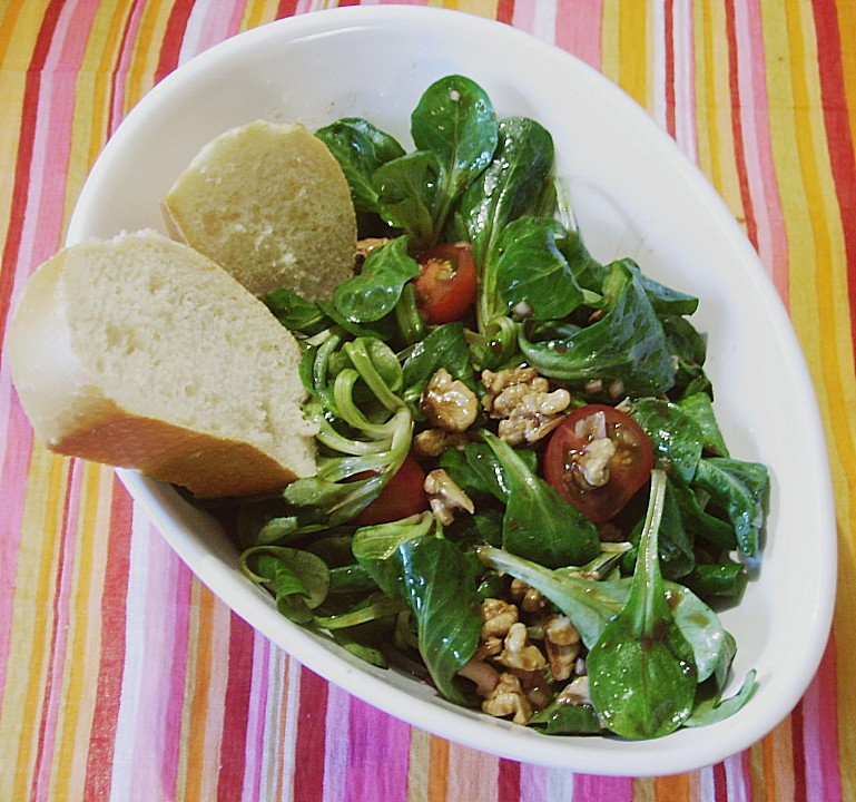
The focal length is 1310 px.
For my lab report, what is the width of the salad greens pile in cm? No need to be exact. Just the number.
14
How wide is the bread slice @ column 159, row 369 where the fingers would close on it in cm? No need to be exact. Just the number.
6
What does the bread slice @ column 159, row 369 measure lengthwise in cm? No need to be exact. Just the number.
9
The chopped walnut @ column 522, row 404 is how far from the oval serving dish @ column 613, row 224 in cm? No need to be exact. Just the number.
7
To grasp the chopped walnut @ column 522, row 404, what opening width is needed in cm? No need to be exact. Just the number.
2
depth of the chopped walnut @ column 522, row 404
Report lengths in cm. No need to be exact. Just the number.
37
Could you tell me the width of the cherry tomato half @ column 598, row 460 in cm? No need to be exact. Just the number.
3
